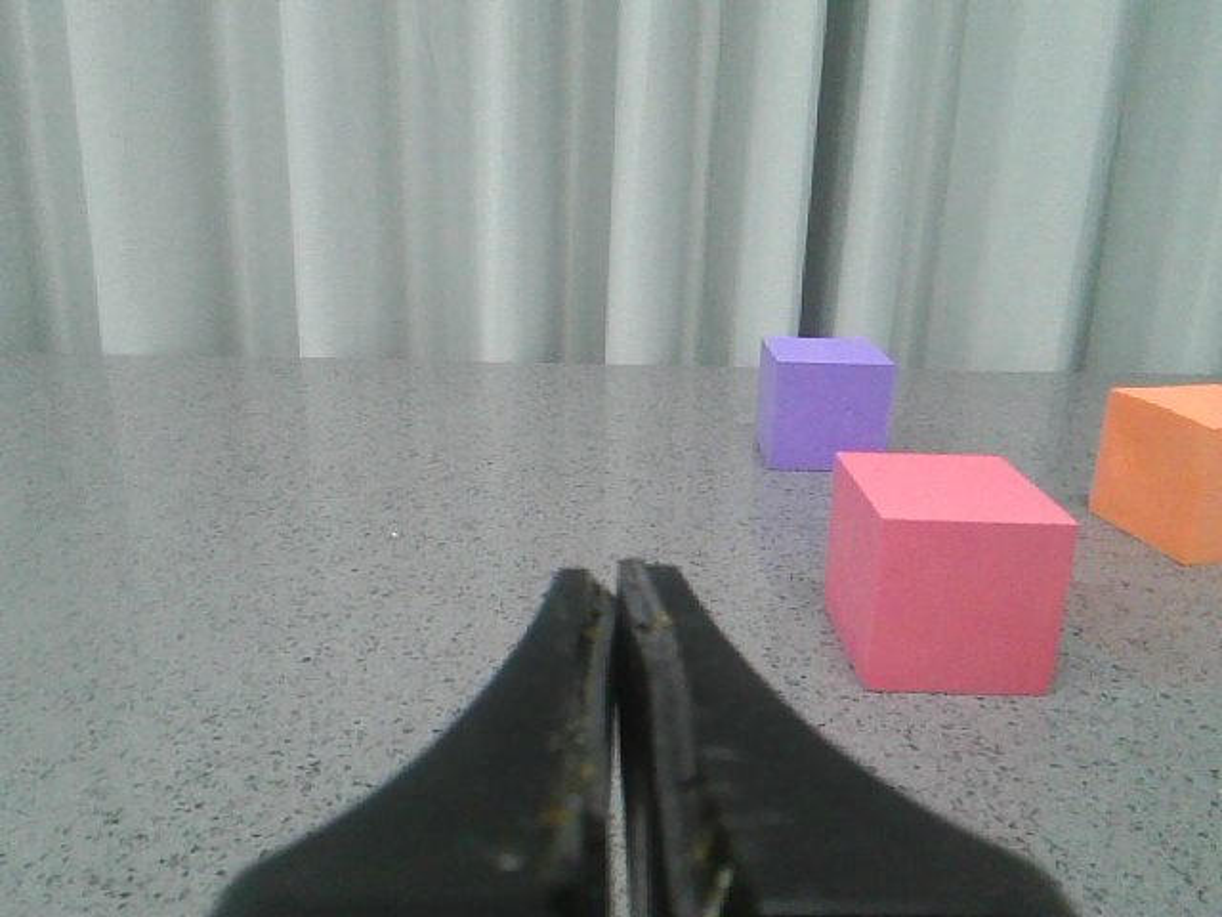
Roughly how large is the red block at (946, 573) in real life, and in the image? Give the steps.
Real span ~ 8.0 cm
Edge pixels: (828, 569), (1070, 578)
Apparent span = sqrt((1070 - 828)**2 + (578 - 569)**2) = 242 px
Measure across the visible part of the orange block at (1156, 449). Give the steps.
Real span ~ 7.0 cm
Edge pixels: (1156, 388), (1156, 547)
Apparent span = 547 - 388 = 159 px
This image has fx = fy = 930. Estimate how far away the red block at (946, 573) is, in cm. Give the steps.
Distance = focal length * real span / apparent span = 930 * 8.0 / 242 = 30.7 cm
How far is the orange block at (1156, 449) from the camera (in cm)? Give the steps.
Distance = focal length * real span / apparent span = 930 * 7.0 / 159 = 40.9 cm
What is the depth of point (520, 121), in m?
0.657
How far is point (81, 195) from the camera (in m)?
0.667
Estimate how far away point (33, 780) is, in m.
0.250
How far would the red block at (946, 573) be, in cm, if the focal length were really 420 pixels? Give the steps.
Distance = focal length * real span / apparent span = 420 * 8.0 / 242 = 13.9 cm
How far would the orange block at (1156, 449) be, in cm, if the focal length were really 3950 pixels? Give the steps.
Distance = focal length * real span / apparent span = 3950 * 7.0 / 159 = 173.9 cm
